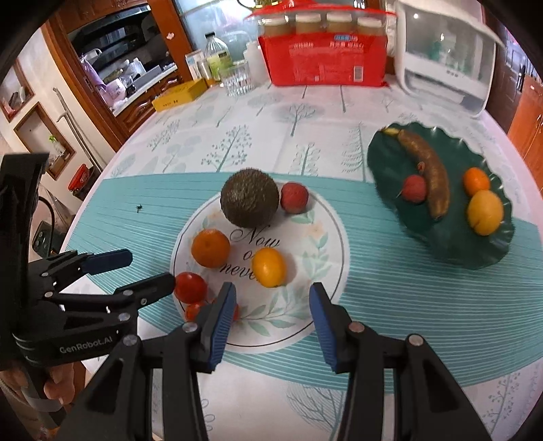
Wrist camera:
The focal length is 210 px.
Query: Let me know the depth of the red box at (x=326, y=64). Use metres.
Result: 0.338
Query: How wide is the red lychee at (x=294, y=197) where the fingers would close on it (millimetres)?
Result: 29
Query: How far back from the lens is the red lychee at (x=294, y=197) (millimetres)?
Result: 208
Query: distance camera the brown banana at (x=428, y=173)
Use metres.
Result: 0.180
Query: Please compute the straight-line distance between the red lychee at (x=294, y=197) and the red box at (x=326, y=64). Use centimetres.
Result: 37.7
